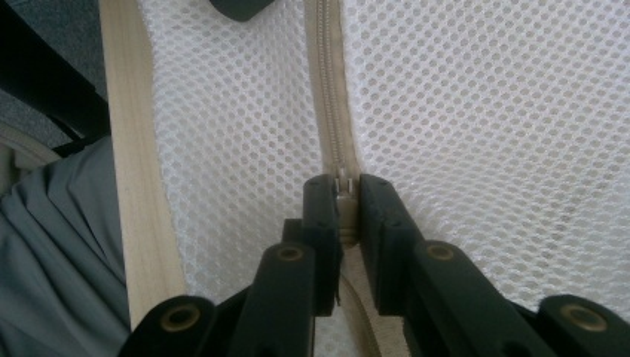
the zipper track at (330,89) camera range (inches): 4.2
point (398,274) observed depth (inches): 2.8
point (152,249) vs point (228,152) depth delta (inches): 1.0
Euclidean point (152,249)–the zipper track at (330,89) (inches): 3.8
